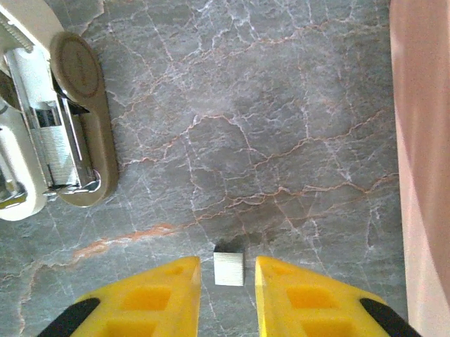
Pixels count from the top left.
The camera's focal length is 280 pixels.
Up or down, and how much, to bring the fingers in line with the beige stapler at (57, 145) in the wrist camera picture?
up: 35 millimeters
The beige stapler at (57, 145), left of the hand or right of it?
left
Need depth of the beige stapler at (57, 145) from the camera.
102 millimeters
